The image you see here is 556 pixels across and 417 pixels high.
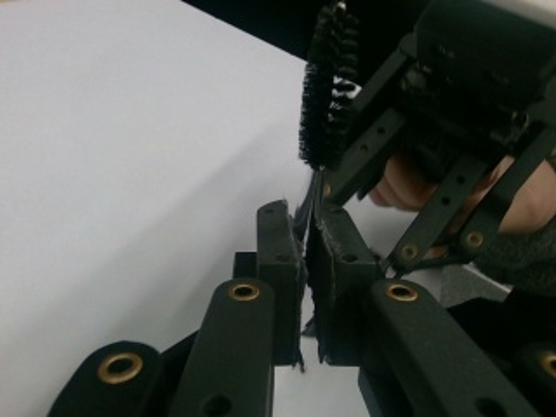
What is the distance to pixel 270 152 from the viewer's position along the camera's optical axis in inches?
13.47

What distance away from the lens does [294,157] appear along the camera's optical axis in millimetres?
348

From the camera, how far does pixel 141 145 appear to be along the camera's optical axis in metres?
0.293

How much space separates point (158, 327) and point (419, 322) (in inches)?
6.52

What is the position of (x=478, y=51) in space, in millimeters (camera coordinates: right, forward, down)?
(69, 131, -54)

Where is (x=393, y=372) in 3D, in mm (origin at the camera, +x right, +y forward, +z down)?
(20, 65, 28)

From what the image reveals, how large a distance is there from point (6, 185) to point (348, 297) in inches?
9.37

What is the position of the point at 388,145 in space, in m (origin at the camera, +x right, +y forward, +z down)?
(0.048, 0.166, -0.028)

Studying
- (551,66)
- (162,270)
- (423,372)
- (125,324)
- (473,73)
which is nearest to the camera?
(423,372)

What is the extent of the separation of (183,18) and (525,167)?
472 mm

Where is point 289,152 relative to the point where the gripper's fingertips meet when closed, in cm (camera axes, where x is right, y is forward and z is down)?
(0.4, 23.8, -6.0)

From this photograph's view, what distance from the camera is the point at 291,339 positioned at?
0.080 m

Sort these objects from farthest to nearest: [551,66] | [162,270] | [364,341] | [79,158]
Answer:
[79,158], [162,270], [551,66], [364,341]

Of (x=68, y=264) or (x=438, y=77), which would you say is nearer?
(x=438, y=77)

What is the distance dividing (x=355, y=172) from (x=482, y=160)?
0.160ft

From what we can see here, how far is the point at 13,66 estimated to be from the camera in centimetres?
31.0

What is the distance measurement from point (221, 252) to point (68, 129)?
0.154m

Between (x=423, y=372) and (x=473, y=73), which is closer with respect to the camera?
(x=423, y=372)

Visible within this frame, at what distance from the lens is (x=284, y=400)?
19.3cm

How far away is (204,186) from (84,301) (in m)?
0.120

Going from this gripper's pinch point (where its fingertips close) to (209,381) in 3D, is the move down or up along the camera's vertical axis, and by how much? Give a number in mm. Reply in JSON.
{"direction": "down", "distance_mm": 16}

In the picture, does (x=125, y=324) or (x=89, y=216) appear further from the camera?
(x=89, y=216)

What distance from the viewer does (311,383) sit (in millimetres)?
205

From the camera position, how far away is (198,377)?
5.3 centimetres

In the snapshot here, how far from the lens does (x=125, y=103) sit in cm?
32.5

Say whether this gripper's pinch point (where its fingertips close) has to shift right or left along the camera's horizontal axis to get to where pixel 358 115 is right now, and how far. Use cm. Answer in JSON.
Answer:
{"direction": "right", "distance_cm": 3.0}

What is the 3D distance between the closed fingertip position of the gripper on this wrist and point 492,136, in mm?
87
